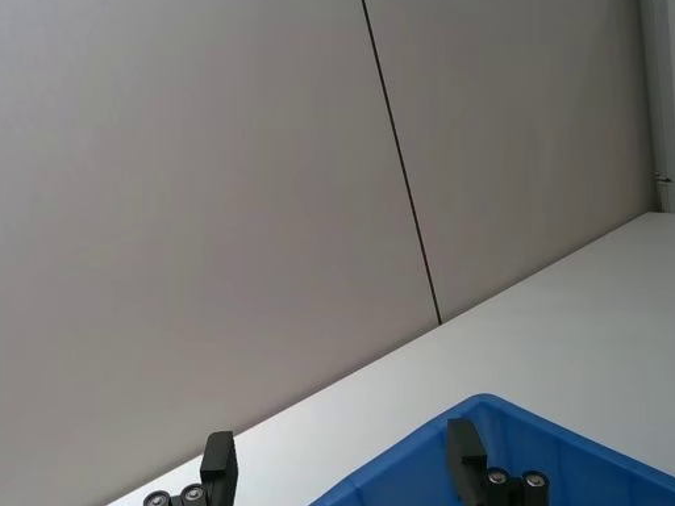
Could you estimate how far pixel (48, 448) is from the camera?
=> Its depth is about 44.9 cm.
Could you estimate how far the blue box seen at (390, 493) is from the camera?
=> Its depth is about 33.8 cm.
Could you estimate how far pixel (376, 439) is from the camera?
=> Its depth is about 47.3 cm.
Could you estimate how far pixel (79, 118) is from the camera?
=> Its depth is about 43.8 cm.
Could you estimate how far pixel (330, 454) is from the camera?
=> Its depth is about 46.7 cm.
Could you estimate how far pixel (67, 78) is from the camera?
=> Its depth is about 43.0 cm.
